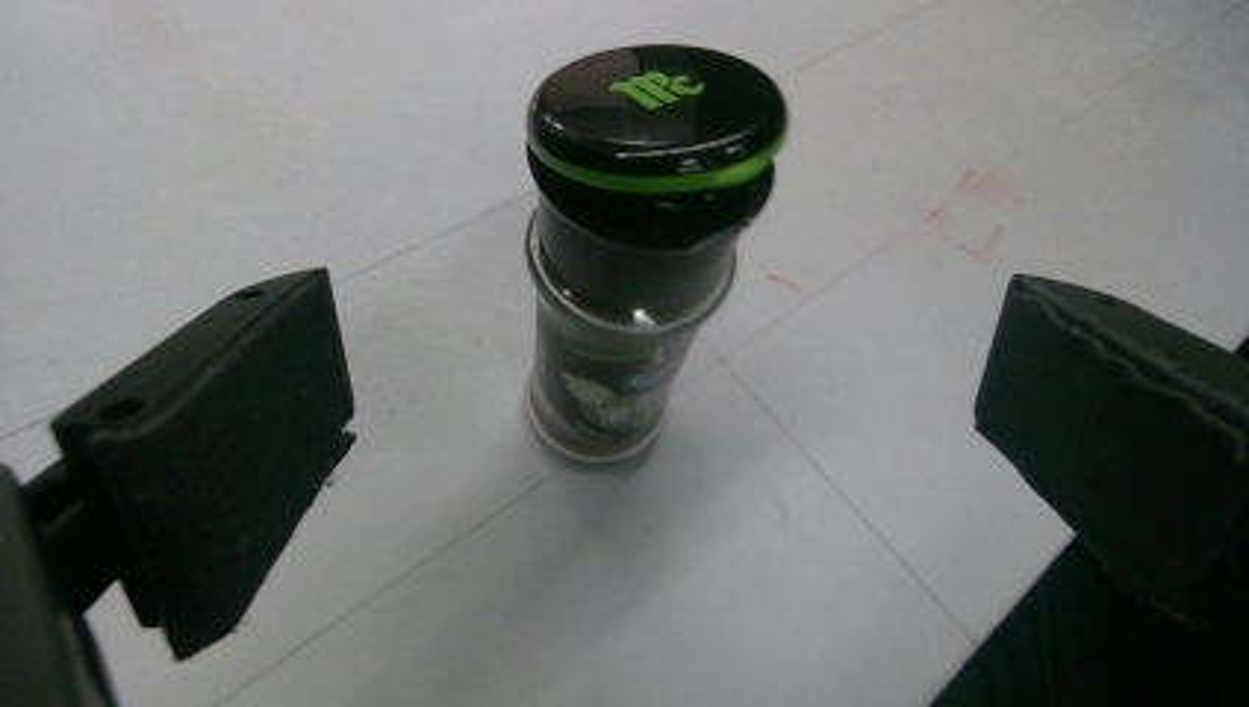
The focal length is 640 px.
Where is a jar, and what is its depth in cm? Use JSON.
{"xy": [634, 251], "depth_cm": 10.1}
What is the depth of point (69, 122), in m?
0.223
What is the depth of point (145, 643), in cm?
15.0
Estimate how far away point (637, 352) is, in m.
0.127
